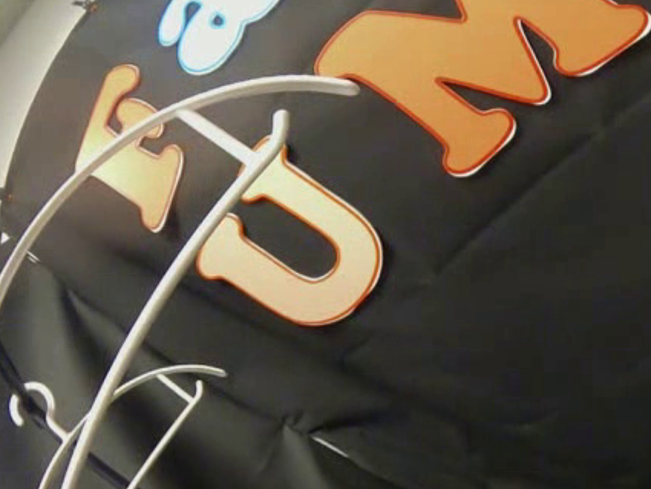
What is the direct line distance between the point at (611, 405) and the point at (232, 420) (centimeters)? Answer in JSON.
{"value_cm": 82}

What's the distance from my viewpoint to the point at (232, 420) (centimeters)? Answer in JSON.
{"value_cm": 105}

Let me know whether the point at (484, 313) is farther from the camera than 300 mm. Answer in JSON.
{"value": true}

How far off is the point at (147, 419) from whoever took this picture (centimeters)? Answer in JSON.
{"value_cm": 102}

